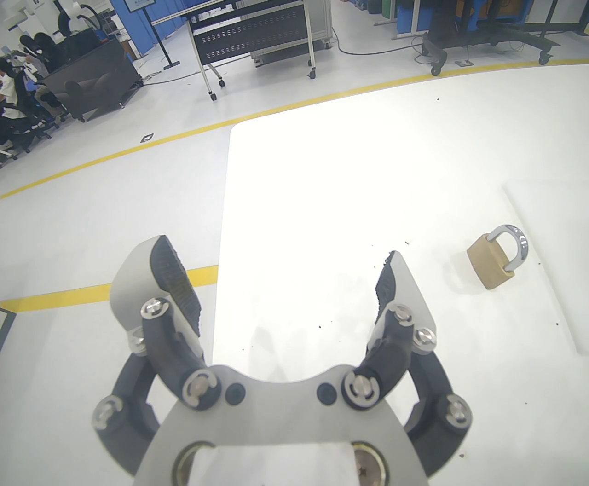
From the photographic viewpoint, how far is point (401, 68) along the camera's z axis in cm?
188.8

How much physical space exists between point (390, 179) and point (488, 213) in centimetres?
11.9

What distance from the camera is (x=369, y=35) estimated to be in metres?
2.53

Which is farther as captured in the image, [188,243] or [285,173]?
[188,243]

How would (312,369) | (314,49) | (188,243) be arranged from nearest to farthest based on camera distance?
1. (312,369)
2. (188,243)
3. (314,49)

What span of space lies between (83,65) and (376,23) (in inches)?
145.09

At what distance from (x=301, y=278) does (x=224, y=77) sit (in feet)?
9.96

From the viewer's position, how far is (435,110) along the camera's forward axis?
1.173 ft

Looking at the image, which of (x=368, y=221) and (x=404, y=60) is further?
(x=404, y=60)

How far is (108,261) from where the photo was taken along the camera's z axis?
4.005 ft

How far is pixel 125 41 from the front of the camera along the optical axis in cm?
381.6

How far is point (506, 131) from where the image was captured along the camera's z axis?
0.31m

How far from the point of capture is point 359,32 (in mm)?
2649

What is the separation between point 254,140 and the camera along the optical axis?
40.3 centimetres

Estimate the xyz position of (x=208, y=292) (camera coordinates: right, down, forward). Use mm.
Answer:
(-345, 222, 971)

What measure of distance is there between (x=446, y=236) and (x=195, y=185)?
4.856 feet

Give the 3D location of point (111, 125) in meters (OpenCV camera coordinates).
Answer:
(-1.977, -1.328, 2.369)

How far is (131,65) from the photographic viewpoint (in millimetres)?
2697

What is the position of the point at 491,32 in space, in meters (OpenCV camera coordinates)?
(1.821, -1.858, 1.668)

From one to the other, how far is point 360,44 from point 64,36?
10.578ft

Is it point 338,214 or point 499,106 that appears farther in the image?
point 499,106

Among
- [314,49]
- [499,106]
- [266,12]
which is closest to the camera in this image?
[499,106]

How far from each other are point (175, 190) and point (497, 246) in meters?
1.61
